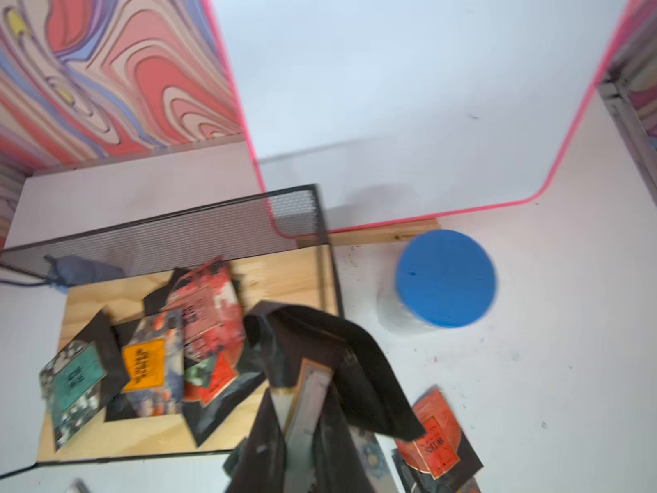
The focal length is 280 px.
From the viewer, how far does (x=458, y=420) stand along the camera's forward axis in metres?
0.350

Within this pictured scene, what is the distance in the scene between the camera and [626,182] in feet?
1.412

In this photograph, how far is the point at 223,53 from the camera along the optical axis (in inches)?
9.37

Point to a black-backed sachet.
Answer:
(329, 353)

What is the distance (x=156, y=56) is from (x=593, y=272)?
687mm

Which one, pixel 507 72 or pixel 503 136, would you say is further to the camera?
pixel 503 136

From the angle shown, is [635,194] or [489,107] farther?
[635,194]

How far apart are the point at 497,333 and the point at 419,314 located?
0.244m

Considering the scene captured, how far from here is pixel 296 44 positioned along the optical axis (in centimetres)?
23.9

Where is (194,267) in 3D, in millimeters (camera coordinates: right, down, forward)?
(-137, 20, 271)

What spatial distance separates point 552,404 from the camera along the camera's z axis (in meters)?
0.349

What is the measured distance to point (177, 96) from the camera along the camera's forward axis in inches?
18.39

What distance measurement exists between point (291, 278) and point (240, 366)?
8.3 centimetres

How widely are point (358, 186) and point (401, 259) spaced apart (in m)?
0.153

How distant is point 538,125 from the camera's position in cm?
30.7

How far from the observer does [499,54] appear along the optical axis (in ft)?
0.848

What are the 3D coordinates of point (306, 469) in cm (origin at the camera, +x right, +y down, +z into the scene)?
(-0.6, 5.0, 6.7)

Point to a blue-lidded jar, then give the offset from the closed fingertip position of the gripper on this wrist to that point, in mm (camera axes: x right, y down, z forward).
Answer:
[445,277], offset (90, -30, 110)

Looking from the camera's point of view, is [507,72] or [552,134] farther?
[552,134]
